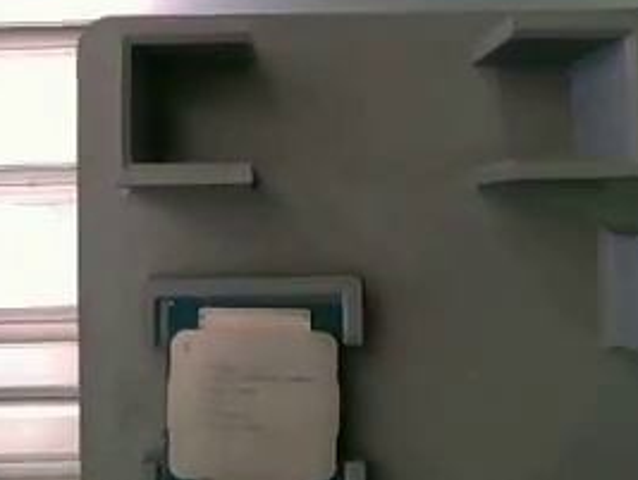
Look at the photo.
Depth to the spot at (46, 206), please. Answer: 26.0 centimetres.
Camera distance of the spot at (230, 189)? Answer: 25.7 centimetres.
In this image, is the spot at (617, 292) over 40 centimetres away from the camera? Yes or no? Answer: No.
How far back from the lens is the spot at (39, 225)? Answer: 26.0 centimetres.
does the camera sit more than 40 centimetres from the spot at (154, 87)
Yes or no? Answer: No.
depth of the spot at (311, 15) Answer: 25.8 centimetres.
